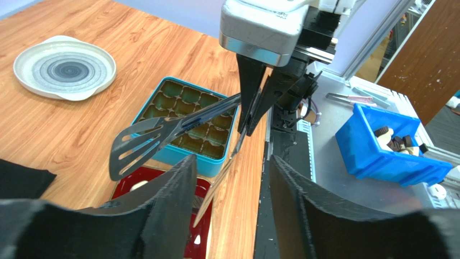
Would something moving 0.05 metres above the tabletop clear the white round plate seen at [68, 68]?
Yes
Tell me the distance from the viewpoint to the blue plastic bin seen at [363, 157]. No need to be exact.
~0.54 metres
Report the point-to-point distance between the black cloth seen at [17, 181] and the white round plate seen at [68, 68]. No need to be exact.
~0.28 metres
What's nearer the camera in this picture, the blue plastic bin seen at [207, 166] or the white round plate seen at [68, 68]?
The blue plastic bin
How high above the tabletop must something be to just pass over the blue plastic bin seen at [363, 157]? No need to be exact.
~0.11 metres
